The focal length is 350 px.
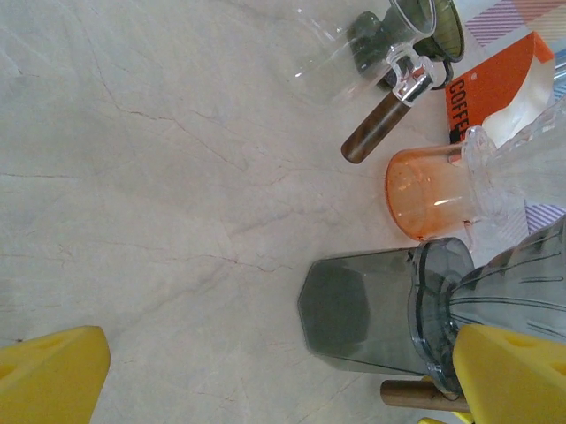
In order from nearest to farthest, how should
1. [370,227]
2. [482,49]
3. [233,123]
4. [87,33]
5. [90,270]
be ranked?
[90,270] → [87,33] → [233,123] → [370,227] → [482,49]

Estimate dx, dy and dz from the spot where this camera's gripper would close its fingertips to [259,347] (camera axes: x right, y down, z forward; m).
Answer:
(-0.013, 0.057, 0.144)

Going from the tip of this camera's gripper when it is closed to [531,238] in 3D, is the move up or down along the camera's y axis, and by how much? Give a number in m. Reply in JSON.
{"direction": "up", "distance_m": 0.022}

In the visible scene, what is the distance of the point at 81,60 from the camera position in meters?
0.197

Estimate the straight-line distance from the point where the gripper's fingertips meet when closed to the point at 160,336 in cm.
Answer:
12.8

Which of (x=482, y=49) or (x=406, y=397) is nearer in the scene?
(x=406, y=397)

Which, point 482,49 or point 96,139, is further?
point 482,49

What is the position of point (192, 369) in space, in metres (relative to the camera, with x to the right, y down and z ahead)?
(-0.050, 0.092, 0.204)

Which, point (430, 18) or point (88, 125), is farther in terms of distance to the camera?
point (430, 18)

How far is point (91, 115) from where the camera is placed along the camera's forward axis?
0.195m

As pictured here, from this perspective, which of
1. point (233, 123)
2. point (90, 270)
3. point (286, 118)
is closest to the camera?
point (90, 270)

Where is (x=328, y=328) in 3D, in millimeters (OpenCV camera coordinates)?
(36, 81, 244)

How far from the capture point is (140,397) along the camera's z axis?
7.20 inches

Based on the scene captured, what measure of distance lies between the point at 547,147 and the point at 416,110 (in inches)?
8.79

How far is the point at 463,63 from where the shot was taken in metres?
0.631

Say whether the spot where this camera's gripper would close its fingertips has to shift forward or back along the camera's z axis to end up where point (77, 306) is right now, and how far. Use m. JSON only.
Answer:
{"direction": "forward", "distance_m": 0.080}

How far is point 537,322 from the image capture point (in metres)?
0.162

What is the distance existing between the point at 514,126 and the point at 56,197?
538mm

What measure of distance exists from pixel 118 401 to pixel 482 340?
17.4 cm

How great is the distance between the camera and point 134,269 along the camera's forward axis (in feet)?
0.636

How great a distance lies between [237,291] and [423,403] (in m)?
0.170

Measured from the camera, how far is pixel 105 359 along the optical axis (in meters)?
0.093

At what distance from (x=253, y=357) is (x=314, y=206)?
0.432 ft

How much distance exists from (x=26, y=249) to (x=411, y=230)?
0.327 meters

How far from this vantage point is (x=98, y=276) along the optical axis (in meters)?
0.181

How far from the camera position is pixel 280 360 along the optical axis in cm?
24.5

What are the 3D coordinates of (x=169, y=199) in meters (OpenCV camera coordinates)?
(-0.067, -0.009, 0.215)
